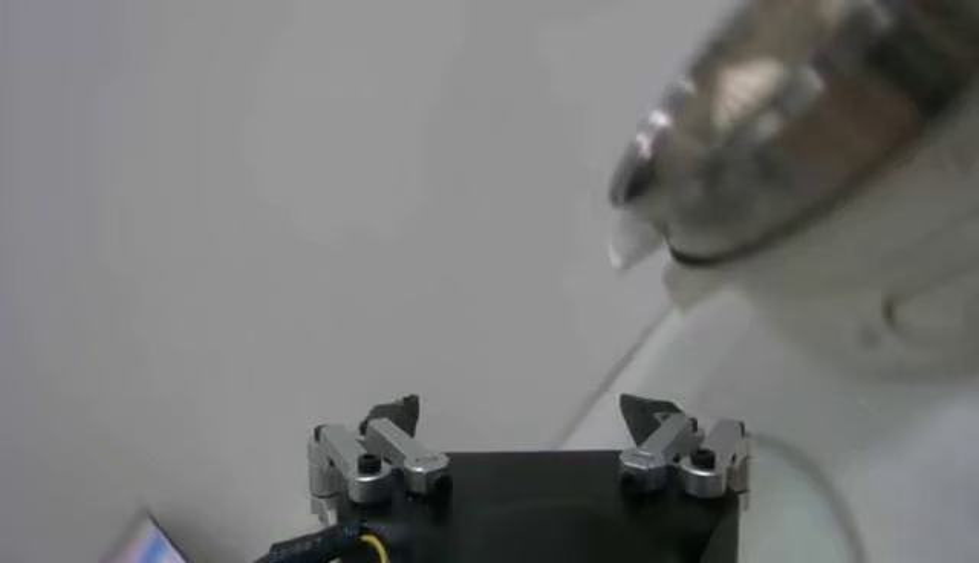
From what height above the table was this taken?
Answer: 295 millimetres
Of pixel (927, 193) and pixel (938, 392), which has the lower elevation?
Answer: Pixel (938, 392)
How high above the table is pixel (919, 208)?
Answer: 119 millimetres
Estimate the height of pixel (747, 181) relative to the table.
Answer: 188 millimetres
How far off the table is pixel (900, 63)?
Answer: 184 millimetres
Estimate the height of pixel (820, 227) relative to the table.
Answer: 141 millimetres
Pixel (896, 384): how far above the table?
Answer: 0 millimetres
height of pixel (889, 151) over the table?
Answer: 155 millimetres
